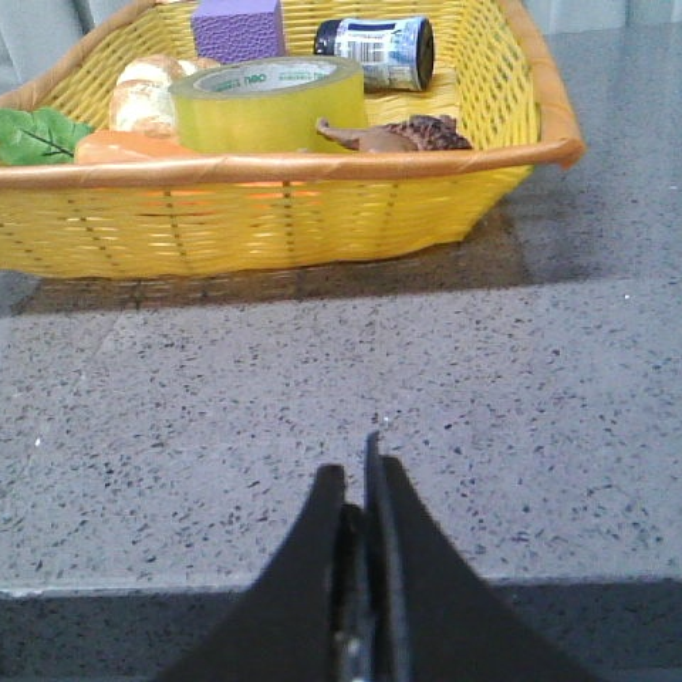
### Would lining up on the tape seen at (270, 101) mean heading right?
no

### What forward distance along the tool axis separates the fingertips from the tape seen at (270, 101)? Give it in centimeters.
27.9

### Looking at the wrist feed, should the fingers be moved up or down to point at the tape seen at (270, 101)?
up

